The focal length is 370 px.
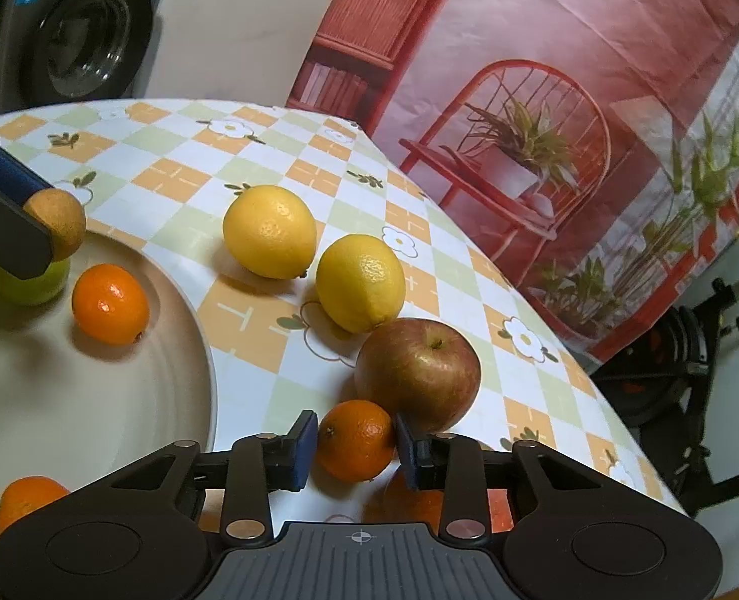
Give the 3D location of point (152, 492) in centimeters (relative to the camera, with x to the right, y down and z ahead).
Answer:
(-4.3, 3.7, 5.8)

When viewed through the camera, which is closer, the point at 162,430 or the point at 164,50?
the point at 162,430

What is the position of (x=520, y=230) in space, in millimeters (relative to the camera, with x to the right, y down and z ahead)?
(381, -182, 885)

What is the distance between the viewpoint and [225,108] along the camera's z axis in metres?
0.418

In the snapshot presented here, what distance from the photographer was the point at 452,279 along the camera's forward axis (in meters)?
0.355

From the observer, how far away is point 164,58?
3.034 feet

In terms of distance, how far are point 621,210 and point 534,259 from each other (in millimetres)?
286

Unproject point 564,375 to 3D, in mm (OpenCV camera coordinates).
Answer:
(200, 73, 339)

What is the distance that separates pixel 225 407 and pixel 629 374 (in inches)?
52.46

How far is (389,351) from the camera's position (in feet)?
0.575

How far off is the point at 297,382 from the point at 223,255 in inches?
4.06

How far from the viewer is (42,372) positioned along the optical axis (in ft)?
0.393

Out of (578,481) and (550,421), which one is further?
(550,421)

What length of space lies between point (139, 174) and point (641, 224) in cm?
107.6

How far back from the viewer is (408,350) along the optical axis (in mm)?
173

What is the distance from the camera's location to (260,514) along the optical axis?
0.190ft

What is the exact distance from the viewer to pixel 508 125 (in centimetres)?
73.1

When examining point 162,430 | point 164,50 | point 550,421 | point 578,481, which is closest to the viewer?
point 578,481

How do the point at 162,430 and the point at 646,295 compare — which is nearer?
the point at 162,430

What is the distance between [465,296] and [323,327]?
0.165m

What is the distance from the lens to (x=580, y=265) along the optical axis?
0.911 m

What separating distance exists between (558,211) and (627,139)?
0.271m

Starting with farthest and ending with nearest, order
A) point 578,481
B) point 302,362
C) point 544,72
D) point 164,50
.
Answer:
point 164,50 → point 544,72 → point 302,362 → point 578,481
